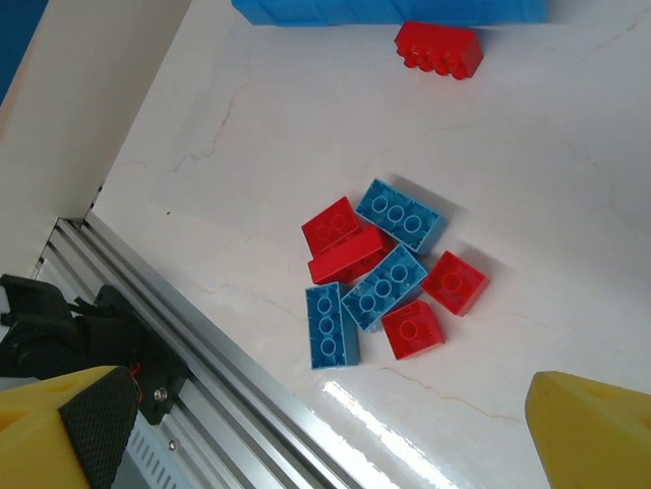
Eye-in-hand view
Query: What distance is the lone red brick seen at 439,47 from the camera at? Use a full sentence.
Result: The depth at the lone red brick seen at 439,47 is 0.301 m.
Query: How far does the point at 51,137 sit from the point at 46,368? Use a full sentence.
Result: Measured point to point, the point at 46,368 and the point at 51,137 are 0.394 m apart.
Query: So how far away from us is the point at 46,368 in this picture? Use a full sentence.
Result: Relative to the camera, the point at 46,368 sits at a depth of 0.349 m.
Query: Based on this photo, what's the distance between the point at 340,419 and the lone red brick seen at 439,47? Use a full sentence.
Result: The point at 340,419 and the lone red brick seen at 439,47 sit about 0.294 m from each other.
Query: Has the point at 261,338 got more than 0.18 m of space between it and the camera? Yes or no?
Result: Yes
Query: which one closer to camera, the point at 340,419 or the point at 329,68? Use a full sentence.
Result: Measured from the camera, the closer of the point at 340,419 and the point at 329,68 is the point at 340,419.
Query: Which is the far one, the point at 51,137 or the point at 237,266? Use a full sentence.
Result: From the camera's viewpoint, the farther of the point at 51,137 and the point at 237,266 is the point at 51,137.
